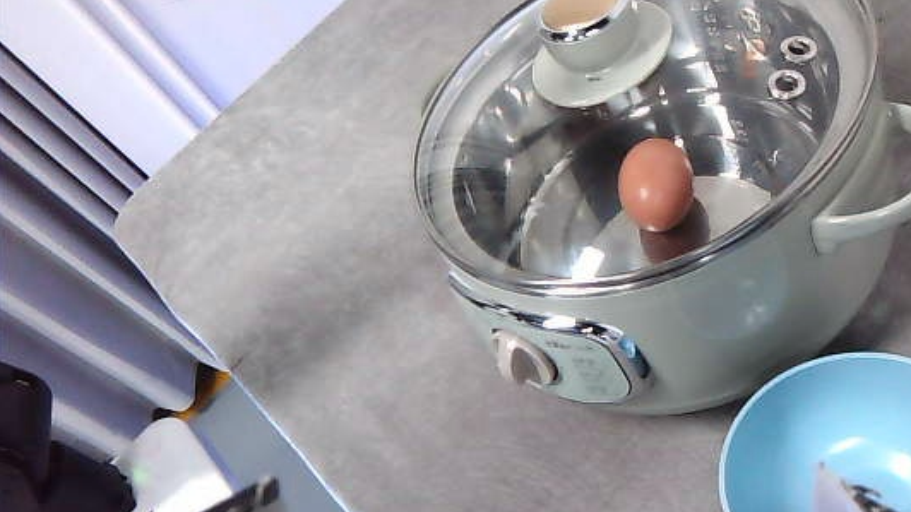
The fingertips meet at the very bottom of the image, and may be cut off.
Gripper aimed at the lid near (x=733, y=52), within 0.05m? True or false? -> False
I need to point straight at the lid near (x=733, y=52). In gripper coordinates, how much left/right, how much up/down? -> 0.098m to the right, 0.071m up
